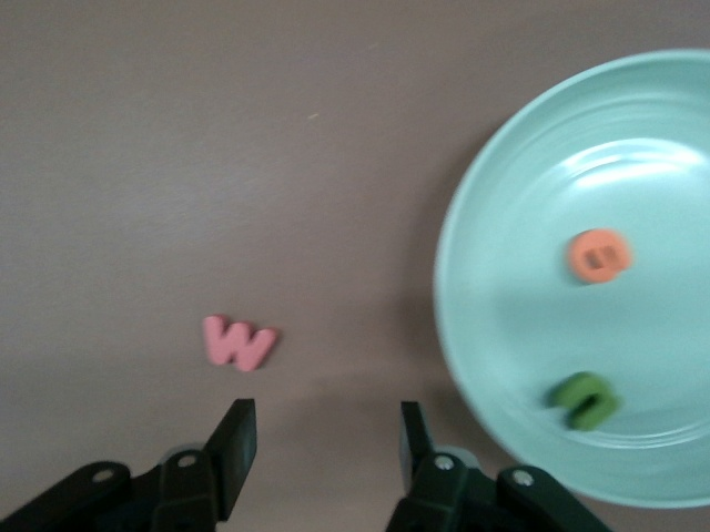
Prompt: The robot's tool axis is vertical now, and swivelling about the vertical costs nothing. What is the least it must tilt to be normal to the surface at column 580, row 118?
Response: about 30 degrees

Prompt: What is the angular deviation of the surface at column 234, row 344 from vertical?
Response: about 83 degrees

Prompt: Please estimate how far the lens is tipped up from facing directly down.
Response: about 5 degrees

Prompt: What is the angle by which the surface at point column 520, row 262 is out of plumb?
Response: about 87 degrees

